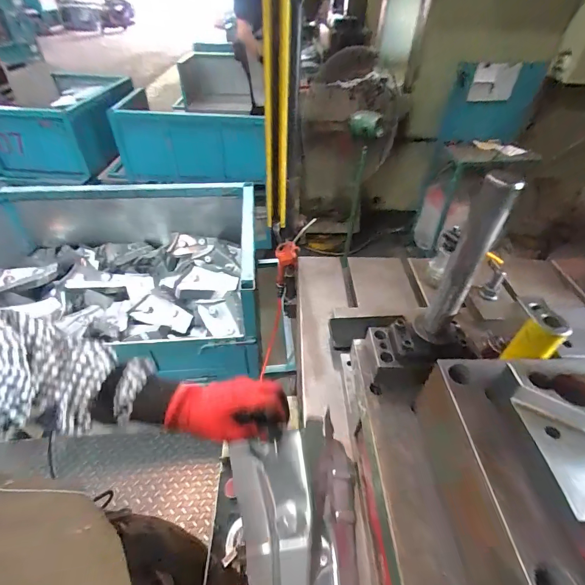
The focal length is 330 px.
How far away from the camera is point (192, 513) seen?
681mm

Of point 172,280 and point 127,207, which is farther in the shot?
point 127,207

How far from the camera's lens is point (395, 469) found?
0.40 meters

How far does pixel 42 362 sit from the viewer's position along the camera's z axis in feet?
1.14

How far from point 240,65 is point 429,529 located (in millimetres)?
2876

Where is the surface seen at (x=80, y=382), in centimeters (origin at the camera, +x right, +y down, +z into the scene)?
(-22.9, 9.8, 35.9)

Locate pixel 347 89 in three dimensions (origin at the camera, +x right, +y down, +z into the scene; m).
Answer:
(0.363, -1.337, 2.184)

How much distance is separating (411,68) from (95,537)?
261.2 centimetres

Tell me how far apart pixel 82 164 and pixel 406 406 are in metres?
2.20

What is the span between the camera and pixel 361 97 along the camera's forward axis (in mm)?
2225

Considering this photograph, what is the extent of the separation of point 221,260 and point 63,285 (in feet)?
1.83

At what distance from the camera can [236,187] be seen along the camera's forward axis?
1277 mm

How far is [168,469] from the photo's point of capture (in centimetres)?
75.4

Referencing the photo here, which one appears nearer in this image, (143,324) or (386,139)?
(143,324)

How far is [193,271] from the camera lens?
1.18m

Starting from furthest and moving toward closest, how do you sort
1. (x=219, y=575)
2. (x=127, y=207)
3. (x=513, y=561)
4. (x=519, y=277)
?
(x=127, y=207)
(x=519, y=277)
(x=219, y=575)
(x=513, y=561)

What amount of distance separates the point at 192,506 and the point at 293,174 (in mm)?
2193

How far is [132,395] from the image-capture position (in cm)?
36.6

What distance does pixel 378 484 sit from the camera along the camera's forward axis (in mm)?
396

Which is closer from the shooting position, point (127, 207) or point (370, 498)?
point (370, 498)

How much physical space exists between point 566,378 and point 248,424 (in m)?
0.32

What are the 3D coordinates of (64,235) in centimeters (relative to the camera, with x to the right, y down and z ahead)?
(-94.7, -23.7, 137.6)

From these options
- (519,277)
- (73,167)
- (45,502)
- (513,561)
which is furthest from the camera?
(73,167)
